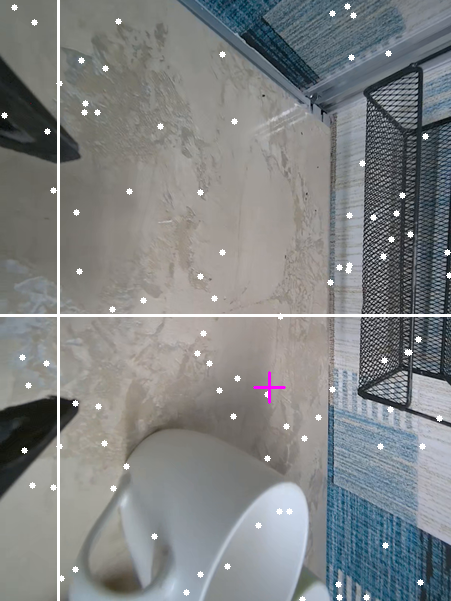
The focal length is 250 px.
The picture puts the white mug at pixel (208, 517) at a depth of 13 cm.
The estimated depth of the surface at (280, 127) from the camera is 28 cm.
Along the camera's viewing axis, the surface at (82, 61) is 15 cm out.
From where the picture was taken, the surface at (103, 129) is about 16 cm away.
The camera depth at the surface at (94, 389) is 18 cm.
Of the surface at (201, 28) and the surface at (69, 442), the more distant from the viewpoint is the surface at (201, 28).
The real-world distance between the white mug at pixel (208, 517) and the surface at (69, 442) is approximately 10 cm.
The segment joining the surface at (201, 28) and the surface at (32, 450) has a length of 31 cm.
